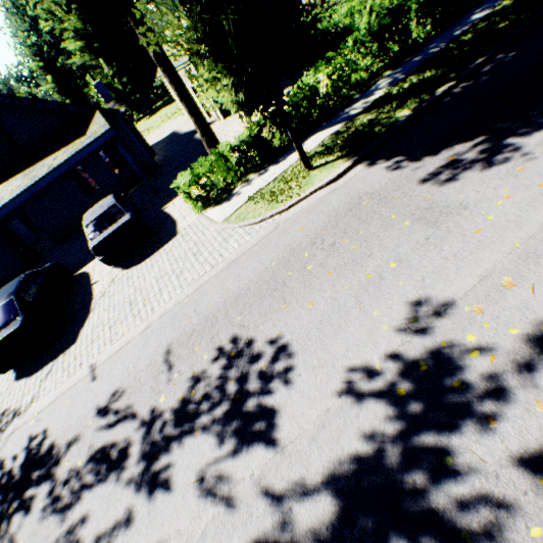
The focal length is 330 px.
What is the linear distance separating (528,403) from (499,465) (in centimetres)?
68

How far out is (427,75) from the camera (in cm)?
953

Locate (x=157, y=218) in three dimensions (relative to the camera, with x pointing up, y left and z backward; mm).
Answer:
(2058, 4464, -12582)

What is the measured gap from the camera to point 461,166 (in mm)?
6198

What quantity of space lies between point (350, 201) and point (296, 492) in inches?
214

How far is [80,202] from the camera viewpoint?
17557 millimetres

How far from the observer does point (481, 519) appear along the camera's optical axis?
2882mm

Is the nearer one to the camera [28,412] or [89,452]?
[89,452]

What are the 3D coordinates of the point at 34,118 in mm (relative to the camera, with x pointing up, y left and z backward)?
(7377, 11480, -15285)

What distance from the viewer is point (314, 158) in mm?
9079

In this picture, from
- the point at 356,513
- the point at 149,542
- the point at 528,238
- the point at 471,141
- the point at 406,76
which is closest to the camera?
the point at 356,513

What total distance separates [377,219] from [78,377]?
7392 mm

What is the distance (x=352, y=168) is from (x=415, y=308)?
4.65 m

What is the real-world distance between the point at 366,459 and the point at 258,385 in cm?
183

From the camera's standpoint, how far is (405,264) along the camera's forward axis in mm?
5190

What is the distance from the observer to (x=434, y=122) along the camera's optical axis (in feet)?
25.4

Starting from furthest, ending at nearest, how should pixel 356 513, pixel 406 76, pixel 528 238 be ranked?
pixel 406 76 → pixel 528 238 → pixel 356 513

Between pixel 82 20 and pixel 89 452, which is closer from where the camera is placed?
pixel 89 452

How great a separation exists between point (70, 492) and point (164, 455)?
1876mm

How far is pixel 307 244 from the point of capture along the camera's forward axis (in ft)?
22.1

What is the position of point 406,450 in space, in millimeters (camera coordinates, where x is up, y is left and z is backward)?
(-1863, -1400, -3467)

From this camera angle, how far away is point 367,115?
9532 millimetres

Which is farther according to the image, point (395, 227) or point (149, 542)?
point (395, 227)
